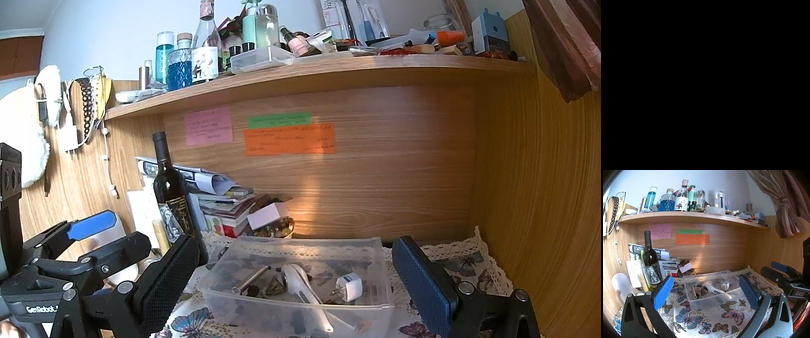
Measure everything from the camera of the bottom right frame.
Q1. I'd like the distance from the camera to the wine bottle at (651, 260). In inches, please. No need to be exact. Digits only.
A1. 10

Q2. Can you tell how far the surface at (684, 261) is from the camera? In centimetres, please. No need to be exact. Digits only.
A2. 42

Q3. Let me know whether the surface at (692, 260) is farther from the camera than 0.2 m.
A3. Yes.

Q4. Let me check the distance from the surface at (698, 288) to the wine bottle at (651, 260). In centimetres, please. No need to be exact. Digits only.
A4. 26

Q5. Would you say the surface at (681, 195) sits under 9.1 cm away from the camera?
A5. No.

